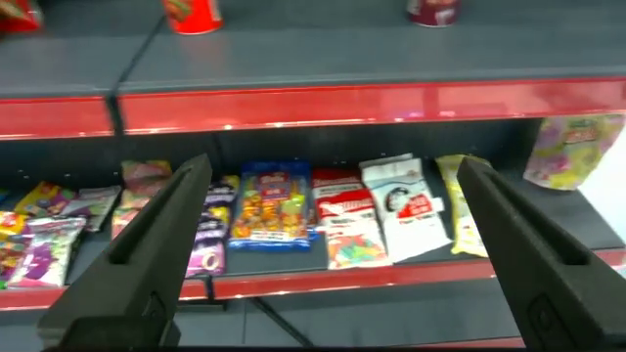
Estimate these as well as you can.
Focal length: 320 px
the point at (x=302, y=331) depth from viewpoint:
93.4 centimetres
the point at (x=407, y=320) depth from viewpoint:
95.9 centimetres
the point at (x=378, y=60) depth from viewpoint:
36.3 centimetres
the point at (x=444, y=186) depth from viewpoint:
77.4 centimetres
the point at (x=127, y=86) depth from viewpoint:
32.8 centimetres
